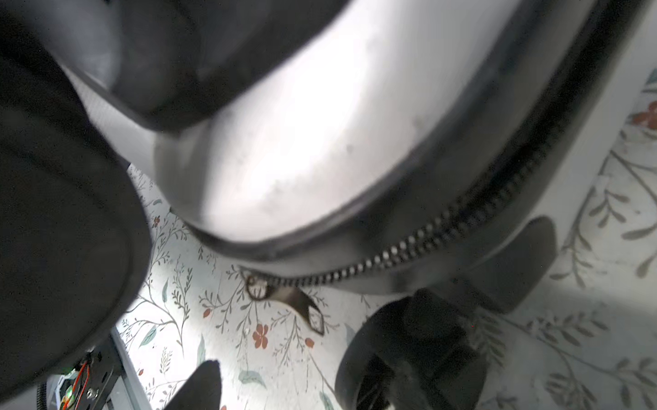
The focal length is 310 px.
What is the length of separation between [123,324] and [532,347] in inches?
16.44

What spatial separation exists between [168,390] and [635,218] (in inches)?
13.72

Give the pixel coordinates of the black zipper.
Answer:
(432, 240)

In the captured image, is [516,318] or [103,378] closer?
[516,318]

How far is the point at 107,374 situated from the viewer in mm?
327

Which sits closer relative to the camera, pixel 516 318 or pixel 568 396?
pixel 568 396

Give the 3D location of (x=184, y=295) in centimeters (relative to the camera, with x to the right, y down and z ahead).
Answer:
(-15.4, 9.0, 31.7)

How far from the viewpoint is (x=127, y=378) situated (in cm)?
31.7

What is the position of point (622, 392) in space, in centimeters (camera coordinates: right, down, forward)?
(11.5, 6.9, 12.9)

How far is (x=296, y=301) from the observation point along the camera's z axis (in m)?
0.23

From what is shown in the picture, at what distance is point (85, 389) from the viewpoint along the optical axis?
337 mm

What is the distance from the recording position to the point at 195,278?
319mm

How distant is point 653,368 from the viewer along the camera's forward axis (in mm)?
128

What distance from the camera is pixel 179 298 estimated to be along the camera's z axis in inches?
12.59

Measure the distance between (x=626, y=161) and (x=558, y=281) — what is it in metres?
0.06

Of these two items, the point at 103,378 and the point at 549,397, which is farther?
the point at 103,378

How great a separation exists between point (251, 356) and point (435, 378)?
6.34 inches

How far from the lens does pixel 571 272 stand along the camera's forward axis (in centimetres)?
15.3
